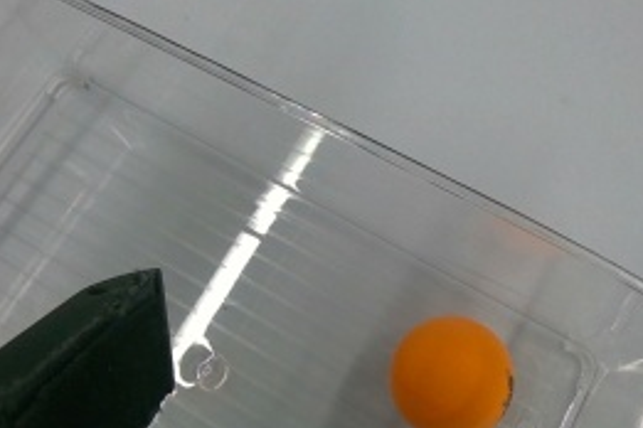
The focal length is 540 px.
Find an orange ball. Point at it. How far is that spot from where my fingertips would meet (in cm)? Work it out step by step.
Where the fingertips would meet: at (430, 289), depth ≈ 11.4 cm
Orange ball: at (452, 362), depth ≈ 16.4 cm
Forward = object depth − fingertip depth = 16.4 − 11.4 = 5.0 cm
Right of the fingertips ≈ 1.1 cm
Down from the fingertips ≈ 2.6 cm
Total distance = √(forward² + right² + down²) = √(5.0² + 1.1² + 2.6²) = 5.7 cm
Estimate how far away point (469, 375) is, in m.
0.16
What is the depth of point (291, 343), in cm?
20.8
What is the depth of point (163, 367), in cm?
8.4
